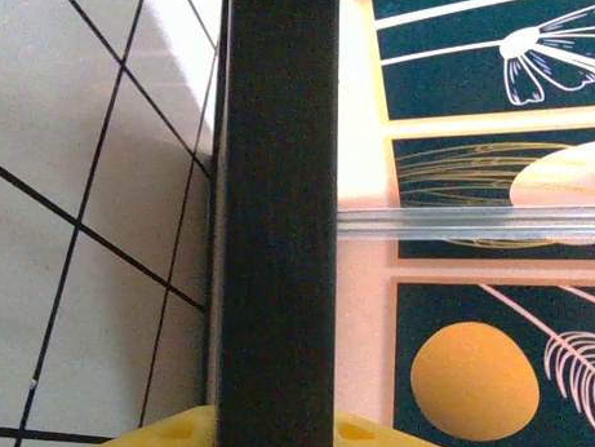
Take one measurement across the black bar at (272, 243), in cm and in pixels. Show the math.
Real span ≈ 1.4 cm
Edges: (223, 242), (334, 245)
Apparent span = √((334 - 223)² + (245 - 242)²) = 111 px
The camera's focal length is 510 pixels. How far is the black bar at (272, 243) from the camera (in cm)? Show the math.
Distance from the camera = focal length · real span / apparent span = 510 · 1.4 / 111 = 6.4 cm
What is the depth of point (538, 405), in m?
0.739
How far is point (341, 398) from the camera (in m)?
0.815
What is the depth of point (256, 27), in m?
0.066
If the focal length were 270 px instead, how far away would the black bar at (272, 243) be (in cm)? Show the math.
Distance from the camera = focal length · real span / apparent span = 270 · 1.4 / 111 = 3.4 cm
